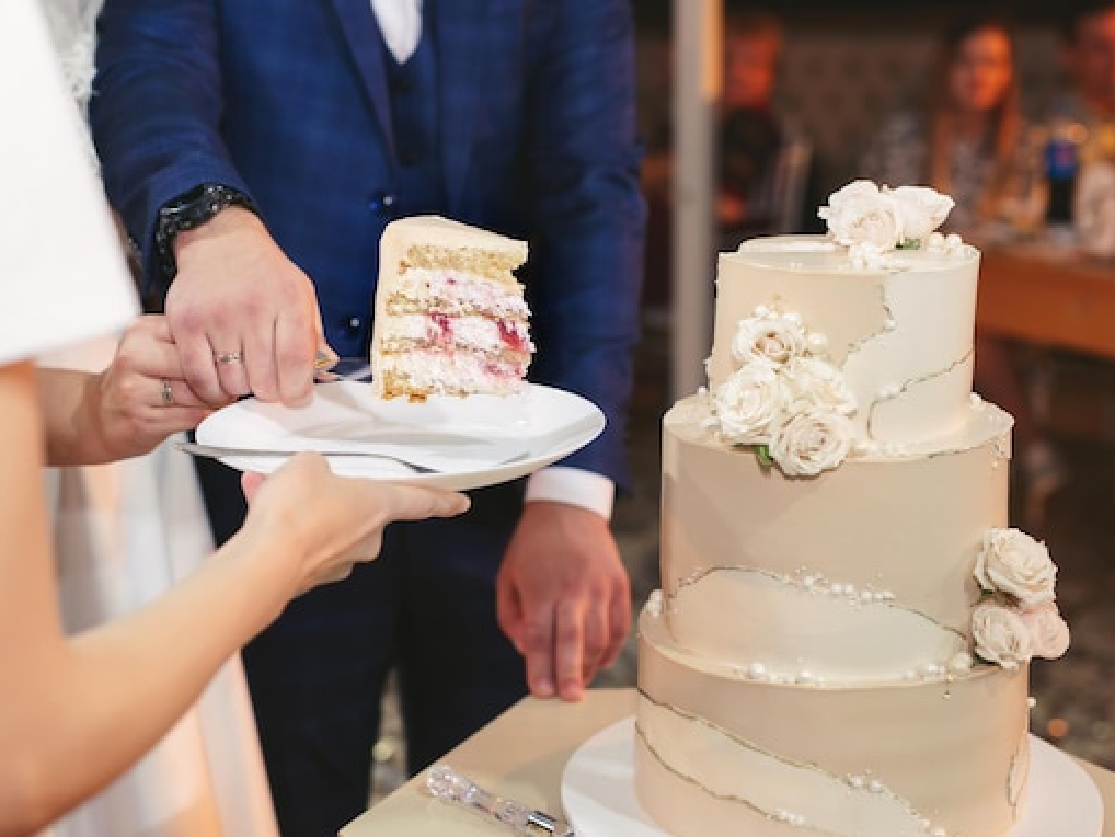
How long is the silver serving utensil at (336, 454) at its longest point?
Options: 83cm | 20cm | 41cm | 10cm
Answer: 20cm
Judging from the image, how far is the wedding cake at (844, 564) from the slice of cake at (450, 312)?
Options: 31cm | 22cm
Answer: 31cm
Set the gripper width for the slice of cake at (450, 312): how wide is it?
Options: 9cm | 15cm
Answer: 9cm
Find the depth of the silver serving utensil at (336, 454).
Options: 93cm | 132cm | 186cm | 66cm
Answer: 132cm
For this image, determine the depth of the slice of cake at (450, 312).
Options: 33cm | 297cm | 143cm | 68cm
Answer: 143cm
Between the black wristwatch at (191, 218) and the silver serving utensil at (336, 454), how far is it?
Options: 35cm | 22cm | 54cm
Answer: 22cm
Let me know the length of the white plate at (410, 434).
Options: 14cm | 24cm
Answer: 24cm
